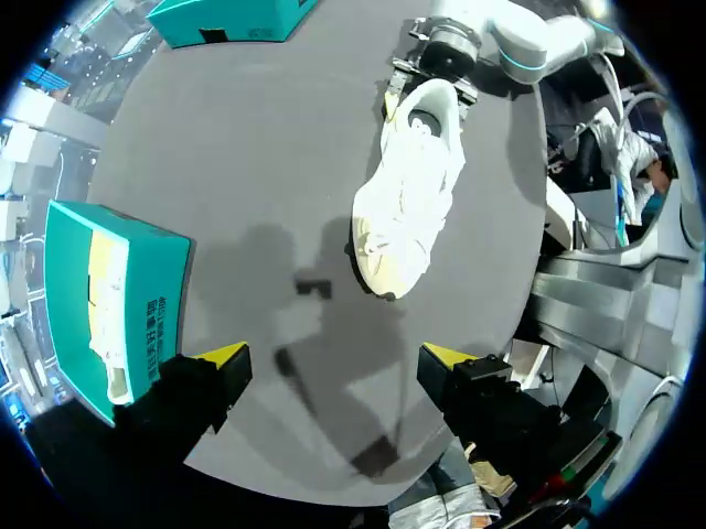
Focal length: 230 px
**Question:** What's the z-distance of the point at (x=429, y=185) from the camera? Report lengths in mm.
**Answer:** 239 millimeters.

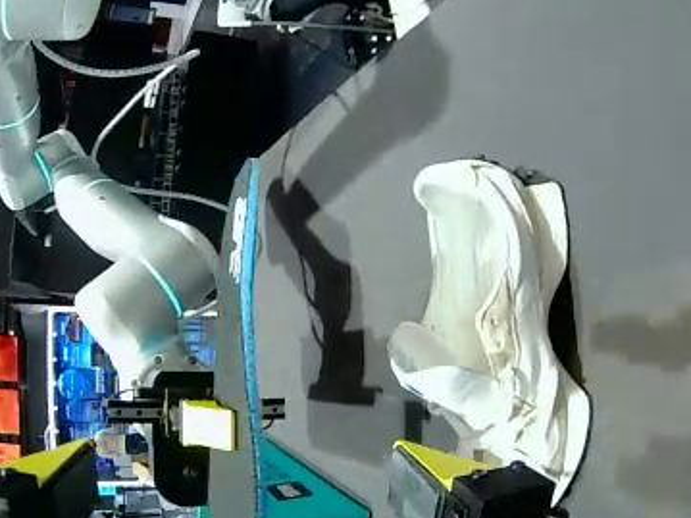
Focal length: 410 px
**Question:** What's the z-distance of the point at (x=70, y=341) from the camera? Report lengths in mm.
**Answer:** 4889 millimeters.

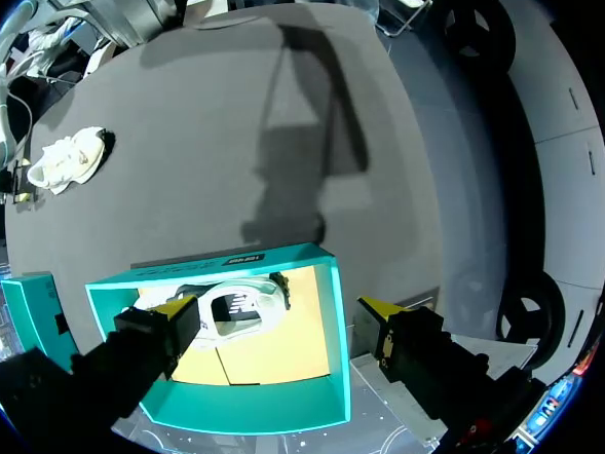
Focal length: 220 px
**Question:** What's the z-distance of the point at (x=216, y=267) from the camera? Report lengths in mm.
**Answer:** 259 millimeters.

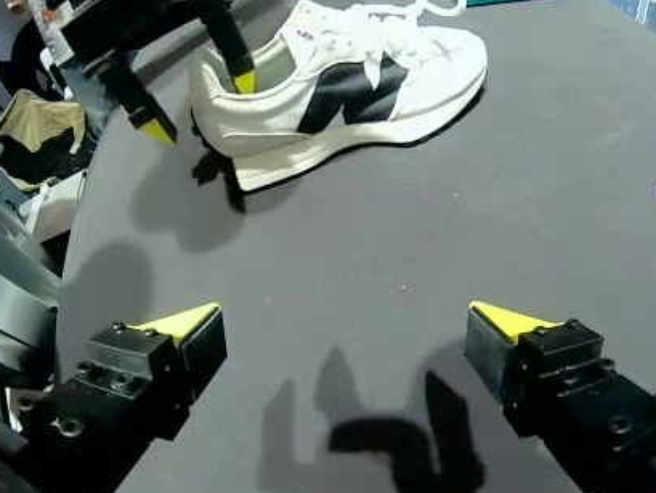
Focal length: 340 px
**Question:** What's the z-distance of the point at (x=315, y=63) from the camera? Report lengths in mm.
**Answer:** 221 millimeters.

